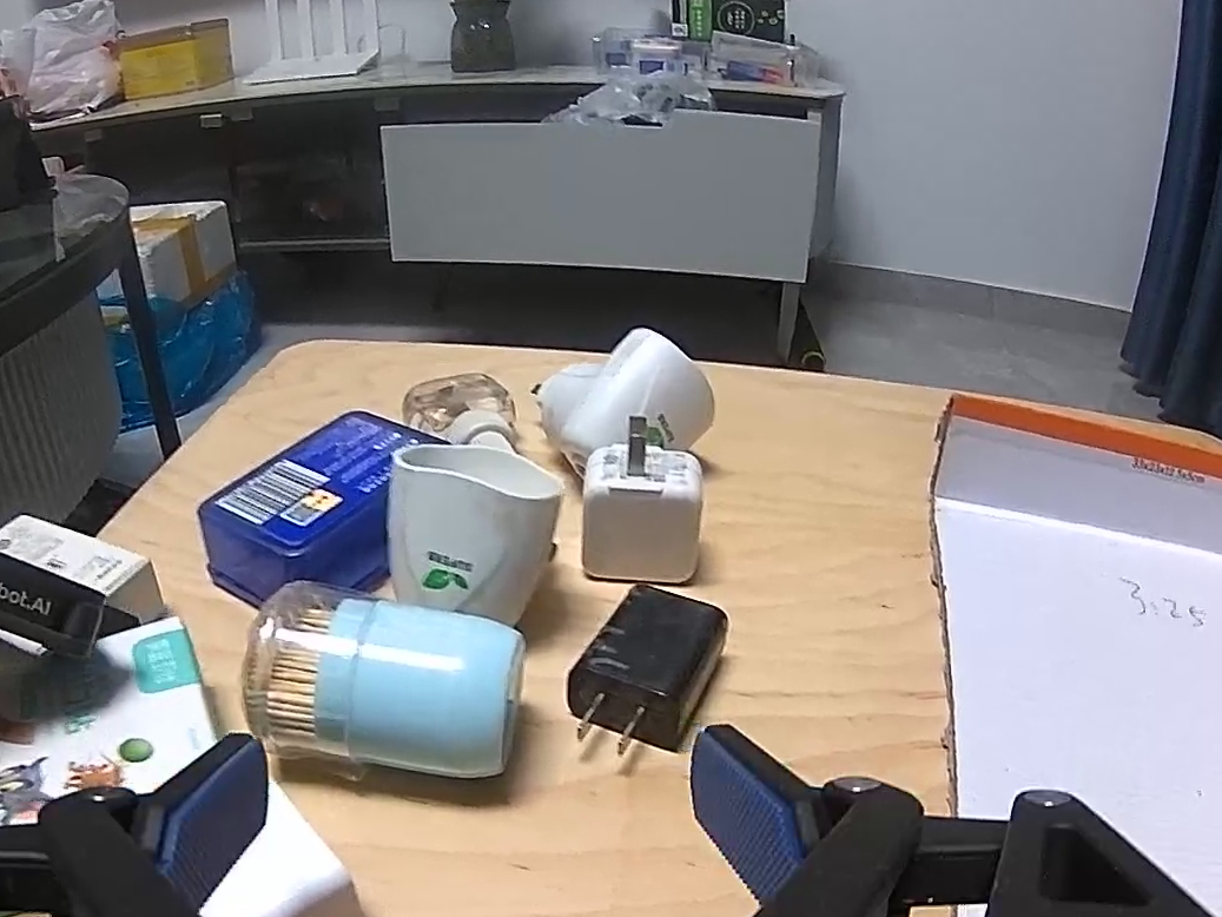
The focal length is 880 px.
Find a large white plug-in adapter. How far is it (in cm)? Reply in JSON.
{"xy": [640, 492], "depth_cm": 26.9}
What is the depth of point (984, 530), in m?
0.302
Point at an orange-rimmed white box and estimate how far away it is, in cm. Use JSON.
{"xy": [1183, 635], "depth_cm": 23.9}
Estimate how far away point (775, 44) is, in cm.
113.1
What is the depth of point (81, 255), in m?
0.501
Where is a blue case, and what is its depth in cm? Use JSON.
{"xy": [306, 513], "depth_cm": 27.1}
